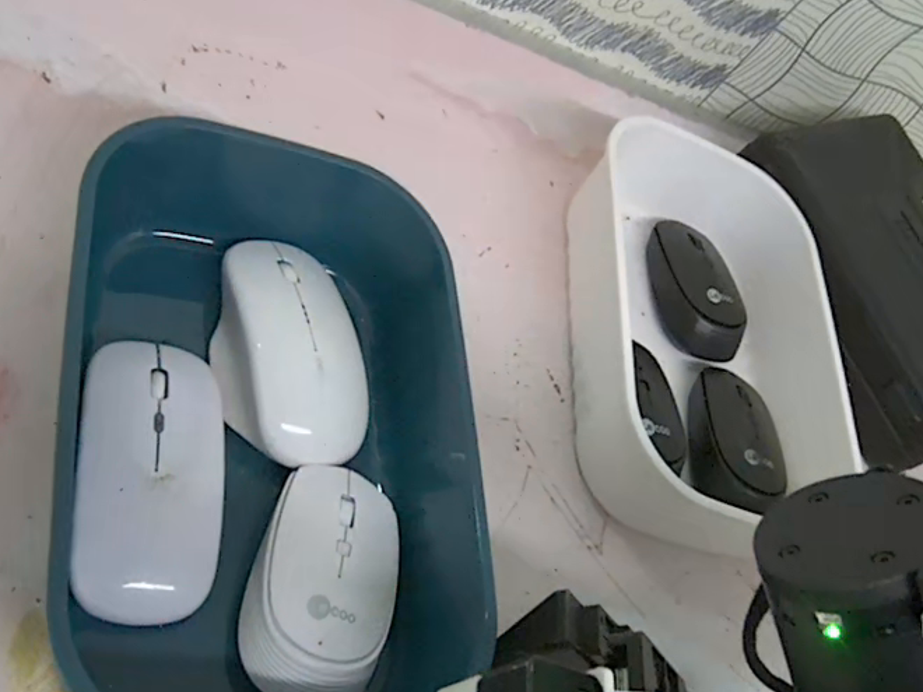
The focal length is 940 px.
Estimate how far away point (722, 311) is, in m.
0.579
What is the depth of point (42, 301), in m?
0.404
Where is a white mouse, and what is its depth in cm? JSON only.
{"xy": [290, 373], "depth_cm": 41.2}
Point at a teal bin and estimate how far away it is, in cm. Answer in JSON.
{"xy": [188, 186], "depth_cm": 42.3}
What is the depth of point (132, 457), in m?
0.365
